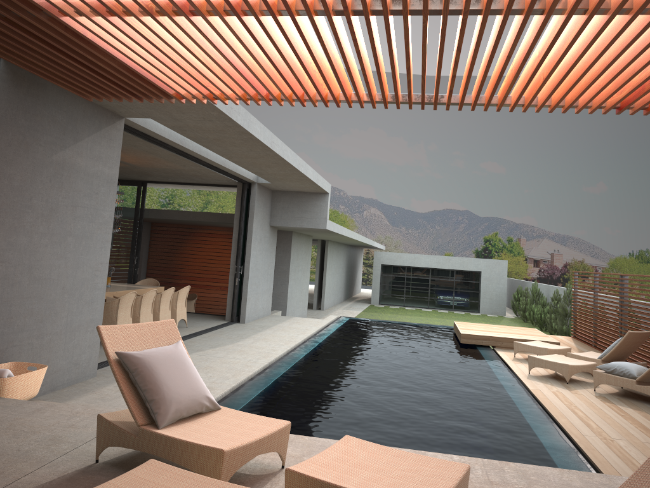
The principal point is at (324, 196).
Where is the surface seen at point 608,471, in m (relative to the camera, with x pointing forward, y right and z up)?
(4.86, 2.45, -2.38)

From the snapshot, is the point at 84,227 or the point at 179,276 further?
the point at 179,276

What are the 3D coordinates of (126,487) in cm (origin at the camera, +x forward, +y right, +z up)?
(255, -91, -132)

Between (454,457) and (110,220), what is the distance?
4.98m

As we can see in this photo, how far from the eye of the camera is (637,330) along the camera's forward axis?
1045 cm

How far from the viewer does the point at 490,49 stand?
147 inches

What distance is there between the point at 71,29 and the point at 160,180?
10642mm

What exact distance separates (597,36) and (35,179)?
203 inches

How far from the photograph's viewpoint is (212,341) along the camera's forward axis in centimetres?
1012

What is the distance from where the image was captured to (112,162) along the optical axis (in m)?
7.05

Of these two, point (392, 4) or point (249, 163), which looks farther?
point (249, 163)

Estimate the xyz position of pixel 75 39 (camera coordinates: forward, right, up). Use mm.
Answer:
(3976, -1766, 1117)

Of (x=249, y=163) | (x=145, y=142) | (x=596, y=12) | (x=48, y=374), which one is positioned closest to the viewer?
(x=596, y=12)

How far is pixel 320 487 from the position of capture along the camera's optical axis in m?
2.75

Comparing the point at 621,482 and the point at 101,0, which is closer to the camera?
the point at 101,0

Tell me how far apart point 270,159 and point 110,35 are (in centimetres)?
591

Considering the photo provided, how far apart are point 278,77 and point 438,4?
1881 millimetres

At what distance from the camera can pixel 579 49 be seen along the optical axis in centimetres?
364

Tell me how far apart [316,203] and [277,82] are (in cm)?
972

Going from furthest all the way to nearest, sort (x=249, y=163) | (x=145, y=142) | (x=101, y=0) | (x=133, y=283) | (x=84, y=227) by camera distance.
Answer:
1. (x=133, y=283)
2. (x=249, y=163)
3. (x=145, y=142)
4. (x=84, y=227)
5. (x=101, y=0)

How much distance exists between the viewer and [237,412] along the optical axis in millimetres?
3814

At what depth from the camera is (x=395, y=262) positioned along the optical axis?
2941 centimetres

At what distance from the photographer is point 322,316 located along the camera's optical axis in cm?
2116
